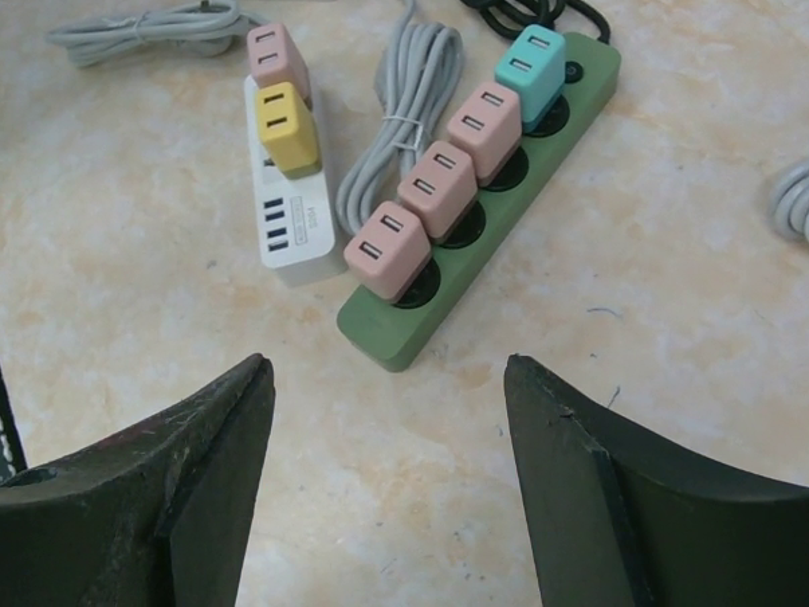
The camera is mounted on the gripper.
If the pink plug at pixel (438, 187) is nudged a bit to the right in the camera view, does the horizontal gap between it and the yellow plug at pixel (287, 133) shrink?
no

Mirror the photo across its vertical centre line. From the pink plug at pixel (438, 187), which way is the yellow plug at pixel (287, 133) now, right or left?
right

